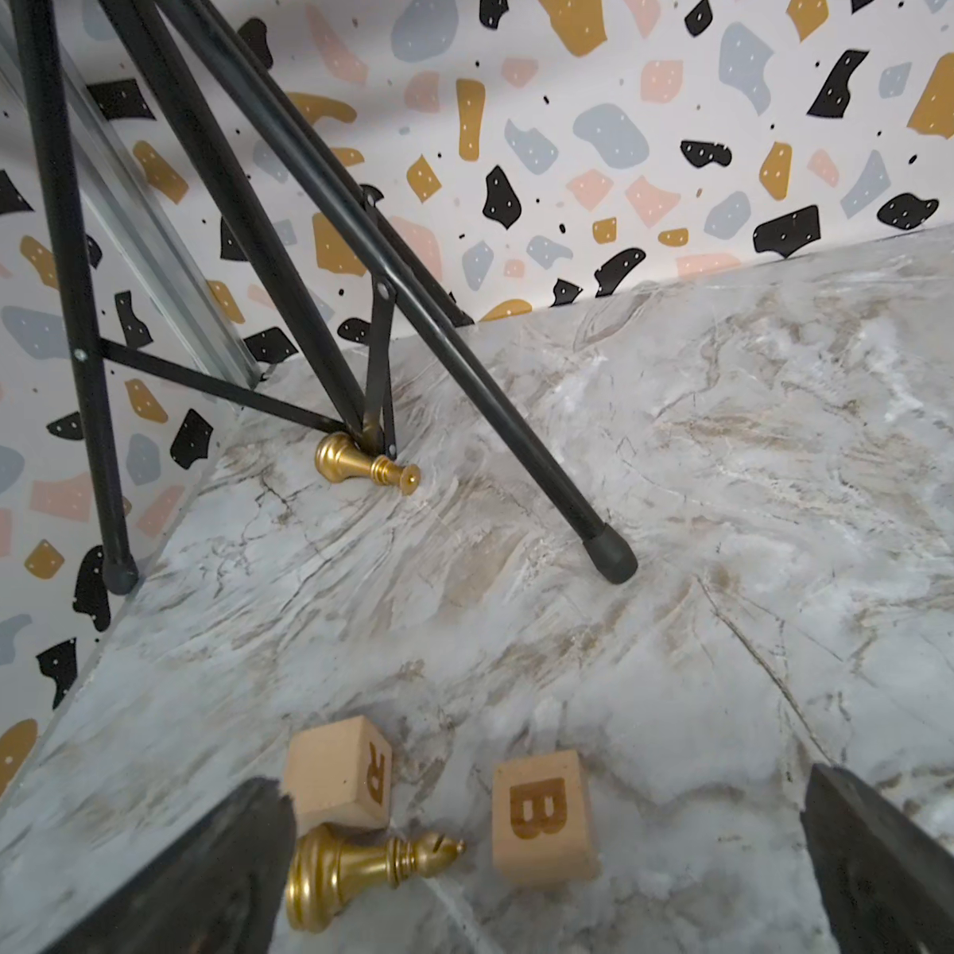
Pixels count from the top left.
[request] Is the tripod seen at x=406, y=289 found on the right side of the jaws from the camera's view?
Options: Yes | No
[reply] No
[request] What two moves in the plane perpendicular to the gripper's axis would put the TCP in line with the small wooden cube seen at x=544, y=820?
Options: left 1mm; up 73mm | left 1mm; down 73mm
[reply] left 1mm; down 73mm
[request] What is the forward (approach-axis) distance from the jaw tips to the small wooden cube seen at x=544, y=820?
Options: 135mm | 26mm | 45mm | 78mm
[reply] 45mm
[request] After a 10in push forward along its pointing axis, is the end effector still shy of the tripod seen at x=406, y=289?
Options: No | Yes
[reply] No
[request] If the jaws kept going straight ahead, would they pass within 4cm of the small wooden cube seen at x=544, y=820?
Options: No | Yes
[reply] No
